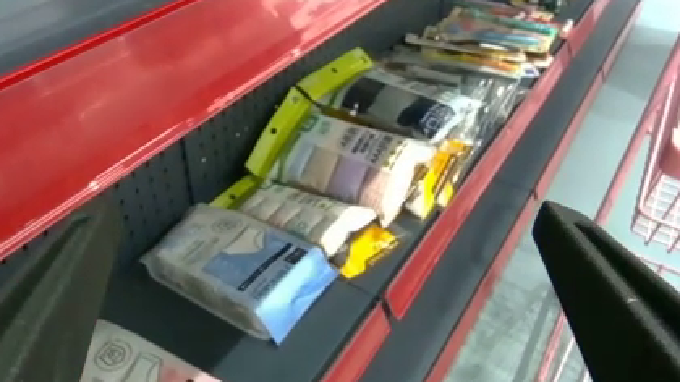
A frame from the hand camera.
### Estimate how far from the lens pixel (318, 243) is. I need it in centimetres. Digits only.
64.3

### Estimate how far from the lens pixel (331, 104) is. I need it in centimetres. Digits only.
82.5

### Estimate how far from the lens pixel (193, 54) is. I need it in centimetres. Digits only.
19.0

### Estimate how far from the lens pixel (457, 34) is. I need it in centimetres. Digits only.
116.9

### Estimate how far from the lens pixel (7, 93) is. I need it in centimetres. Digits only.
14.0

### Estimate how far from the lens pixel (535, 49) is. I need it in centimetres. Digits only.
113.4

